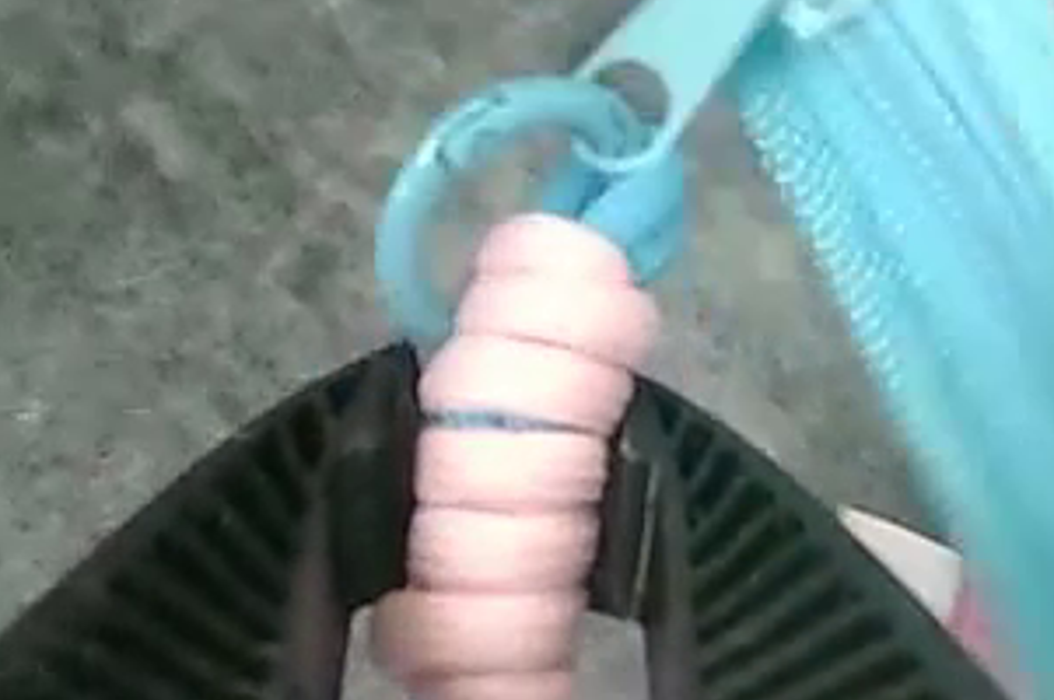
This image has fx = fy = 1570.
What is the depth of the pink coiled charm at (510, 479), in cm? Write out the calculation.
Physical size ≈ 1.5 cm
Edges: (418, 459), (599, 500)
Size in pixels = √((599 − 418)² + (500 − 459)²) = 186 px
Depth = focal length × physical size ÷ size in pixels = 1570 × 1.5 ÷ 186 = 12.7 cm
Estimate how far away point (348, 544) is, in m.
0.119
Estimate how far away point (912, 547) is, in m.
0.237
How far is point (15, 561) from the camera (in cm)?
22.2
